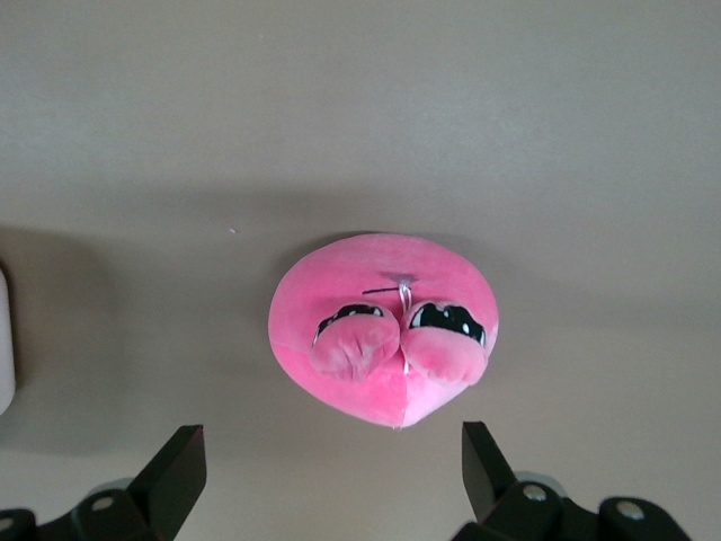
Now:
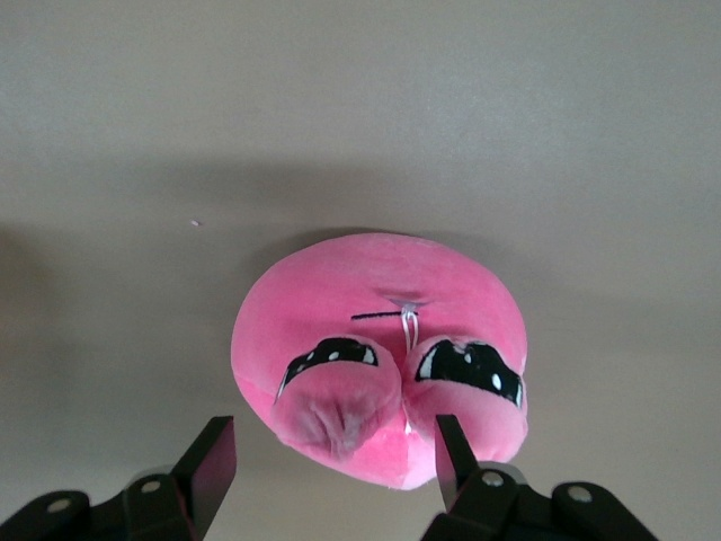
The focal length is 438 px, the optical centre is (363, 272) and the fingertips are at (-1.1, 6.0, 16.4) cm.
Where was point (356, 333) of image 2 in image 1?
[367, 301]
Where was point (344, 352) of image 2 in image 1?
[359, 310]
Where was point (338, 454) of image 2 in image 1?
[358, 375]
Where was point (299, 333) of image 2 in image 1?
[323, 305]
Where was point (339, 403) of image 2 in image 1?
[358, 338]
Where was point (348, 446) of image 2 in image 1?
[365, 365]
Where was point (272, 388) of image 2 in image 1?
[304, 347]
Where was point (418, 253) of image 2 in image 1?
[411, 246]
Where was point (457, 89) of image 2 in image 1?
[439, 121]
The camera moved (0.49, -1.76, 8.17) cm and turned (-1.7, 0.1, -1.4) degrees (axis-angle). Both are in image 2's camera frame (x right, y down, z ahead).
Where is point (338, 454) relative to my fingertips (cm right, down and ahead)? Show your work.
Same point in image 1: (358, 375)
Lens distortion: small
Corrected for the turn = (358, 375) rotated by (1.7, -0.1, 1.4) degrees = (355, 361)
Disparity in y = 361 - 454 = -93 px
Pixels from centre = 361 - 272 = 89 px
Depth = (focal length · move down - pixels from centre · move ahead) / disparity = (438 · (-1.76) - 89 · 8.17) / (-93) = (-770.88 - 727.13) / (-93) = -1498.01 / (-93) = 16.1 cm
Right of the camera = (x - centre x) · depth / focal length = (338 - 363) · 16.1 / 438 = -0.9 cm
Down from the camera = (y - centre y) · depth / focal length = (454 - 272) · 16.1 / 438 = 6.7 cm
Offset = (right, down, depth) - fingertips = (-0.9, 6.7, 16.1) - (-1.1, 6.0, 16.4) = (0.2, 0.7, -0.3) cm
Between the fingers? yes
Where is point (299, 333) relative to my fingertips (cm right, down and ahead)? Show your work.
Same point in image 1: (323, 305)
Lens distortion: small
Corrected for the turn = (323, 305) rotated by (1.7, -0.1, 1.4) degrees = (322, 291)
Disparity in y = 291 - 333 = -42 px
Pixels from centre = 291 - 272 = 19 px
Depth = (focal length · move down - pixels from centre · move ahead) / disparity = (438 · (-1.76) - 19 · 8.17) / (-42) = (-770.88 - 155.23) / (-42) = -926.11 / (-42) = 22.1 cm
Right of the camera = (x - centre x) · depth / focal length = (299 - 363) · 22.1 / 438 = -3.2 cm
Down from the camera = (y - centre y) · depth / focal length = (333 - 272) · 22.1 / 438 = 3.1 cm
Offset = (right, down, depth) - fingertips = (-3.2, 3.1, 22.1) - (-1.1, 6.0, 16.4) = (-2.1, -2.9, 5.7) cm
Between the fingers? no
